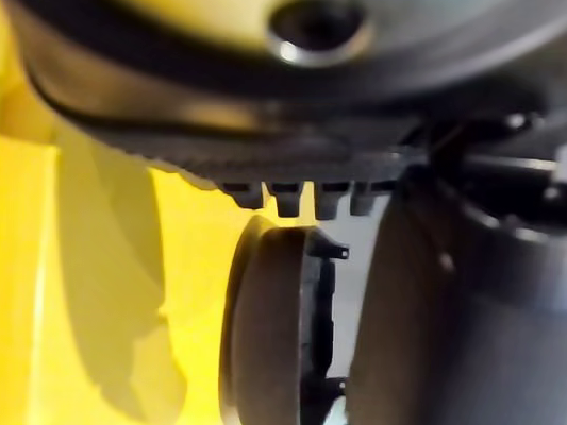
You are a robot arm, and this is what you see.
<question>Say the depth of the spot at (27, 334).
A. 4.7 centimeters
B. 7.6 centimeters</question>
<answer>B</answer>
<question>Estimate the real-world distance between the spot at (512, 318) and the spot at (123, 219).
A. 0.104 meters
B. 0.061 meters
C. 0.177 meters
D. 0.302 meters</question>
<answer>A</answer>
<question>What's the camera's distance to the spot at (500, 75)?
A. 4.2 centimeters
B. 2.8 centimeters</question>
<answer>A</answer>
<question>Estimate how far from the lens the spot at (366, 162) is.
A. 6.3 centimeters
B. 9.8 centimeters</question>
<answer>A</answer>
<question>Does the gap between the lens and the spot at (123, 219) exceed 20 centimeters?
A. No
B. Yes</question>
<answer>A</answer>
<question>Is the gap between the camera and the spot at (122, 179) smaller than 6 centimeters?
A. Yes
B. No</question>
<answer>B</answer>
